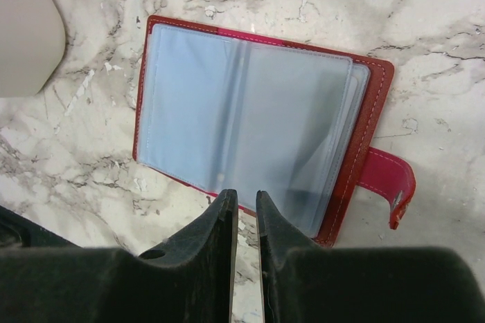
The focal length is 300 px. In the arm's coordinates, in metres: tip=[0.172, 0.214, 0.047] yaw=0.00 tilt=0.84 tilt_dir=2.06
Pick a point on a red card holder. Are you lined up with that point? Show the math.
Red card holder: at (374, 170)
Going straight down, the gripper lands at: (270, 184)
Offset right in the picture ≈ 0.055 m
Offset up in the picture ≈ 0.012 m
Picture right, in the arm's axes = (cos(yaw), sin(yaw)) = (cos(0.00), sin(0.00)) = (1.000, 0.000)
Picture up, in the arm's axes = (-sin(yaw), cos(yaw)) = (0.000, 1.000)
Move = offset right × picture right + offset up × picture up = 0.055 × (1.000, 0.000) + 0.012 × (0.000, 1.000) = (0.055, 0.012) m
New position = tip + move = (0.172, 0.214) + (0.055, 0.012) = (0.227, 0.226) m
Distance to move = √(0.055² + 0.012²) = 0.056 m
Lined up (within 0.02 m)? 0.056 ≥ 0.02, so no
